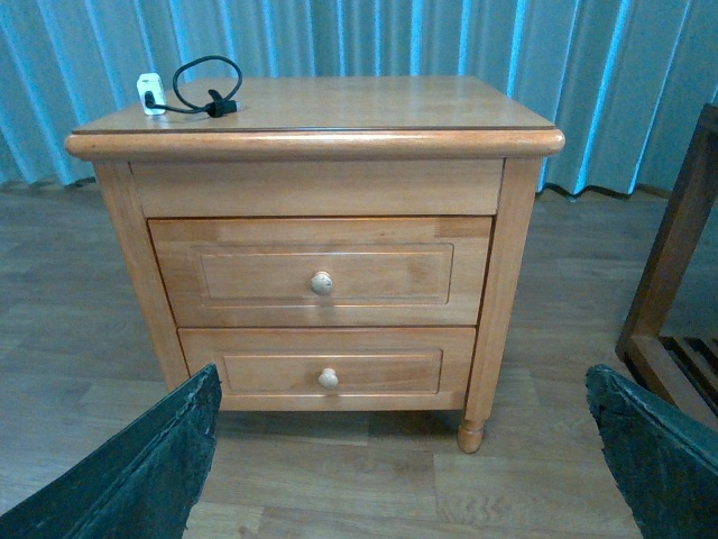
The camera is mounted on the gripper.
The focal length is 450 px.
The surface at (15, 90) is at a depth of 1534 millimeters.
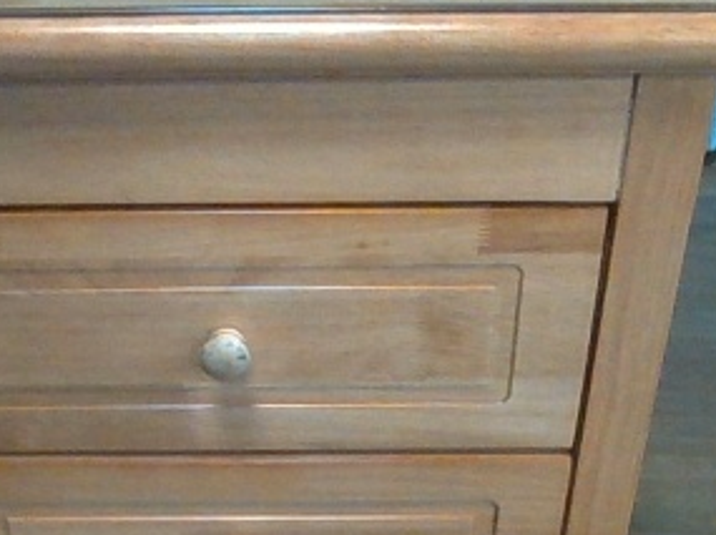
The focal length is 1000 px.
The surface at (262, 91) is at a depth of 440 millimeters.
